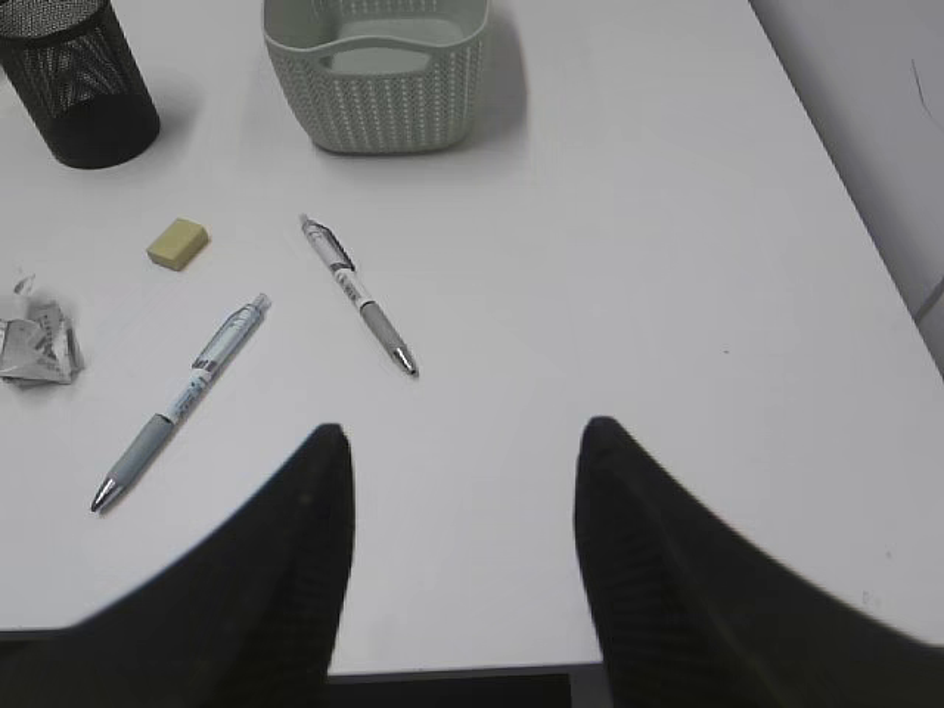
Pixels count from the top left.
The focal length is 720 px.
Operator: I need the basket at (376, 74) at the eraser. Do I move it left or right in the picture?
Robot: left
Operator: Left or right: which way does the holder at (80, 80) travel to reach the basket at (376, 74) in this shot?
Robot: right
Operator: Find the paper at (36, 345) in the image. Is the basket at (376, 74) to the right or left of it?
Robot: right
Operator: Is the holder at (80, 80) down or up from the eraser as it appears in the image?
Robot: up
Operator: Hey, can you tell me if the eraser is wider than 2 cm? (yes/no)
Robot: yes
